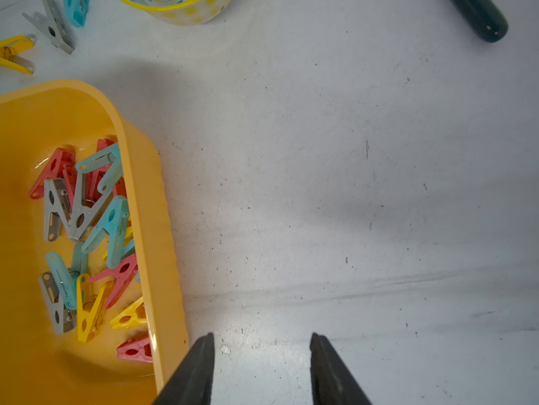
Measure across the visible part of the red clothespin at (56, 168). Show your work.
Real size ≈ 6.0 cm
Edge pixels: (34, 199), (69, 151)
Apparent size = √((69 - 34)² + (199 - 151)²) = 59 px
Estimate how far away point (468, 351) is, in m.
0.185
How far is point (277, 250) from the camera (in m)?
0.206
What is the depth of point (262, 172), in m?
0.208
